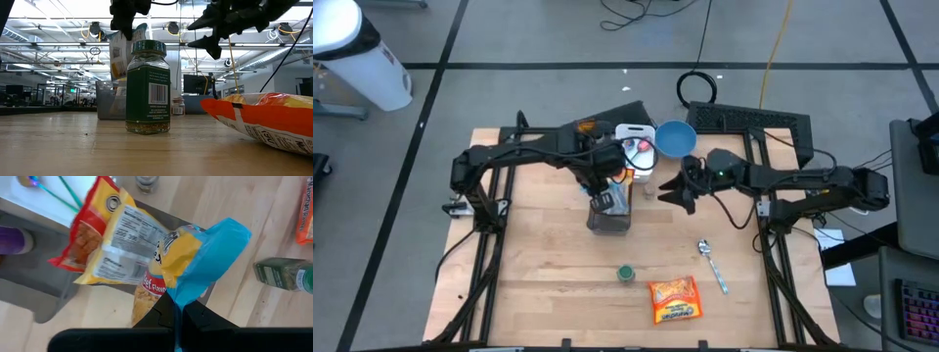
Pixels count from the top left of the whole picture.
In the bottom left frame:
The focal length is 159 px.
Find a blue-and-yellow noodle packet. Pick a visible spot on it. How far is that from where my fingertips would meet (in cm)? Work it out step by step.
Where the fingertips would meet: pixel (172, 293), depth ≈ 11.0 cm
Blue-and-yellow noodle packet: pixel (196, 259), depth ≈ 7.4 cm
Ahead = object depth - fingertip depth = 7.4 - 11.0 = -3.6 cm
Right of the fingertips ≈ 0.8 cm
Down from the fingertips ≈ -2.2 cm
Straight-line distance = √(ahead² + right² + down²) = √((-3.6)² + 0.8² + (-2.2)²) = 4.3 cm
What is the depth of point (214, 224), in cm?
30.7
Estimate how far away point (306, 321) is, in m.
0.339
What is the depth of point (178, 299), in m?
0.078
